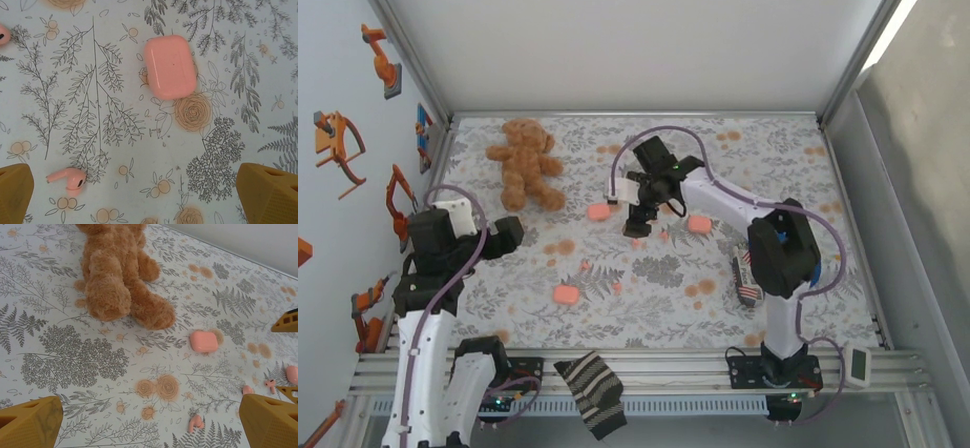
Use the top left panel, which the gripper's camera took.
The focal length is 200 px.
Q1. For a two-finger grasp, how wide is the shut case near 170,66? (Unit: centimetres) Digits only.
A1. 4.5

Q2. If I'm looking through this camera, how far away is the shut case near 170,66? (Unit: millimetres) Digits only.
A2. 183

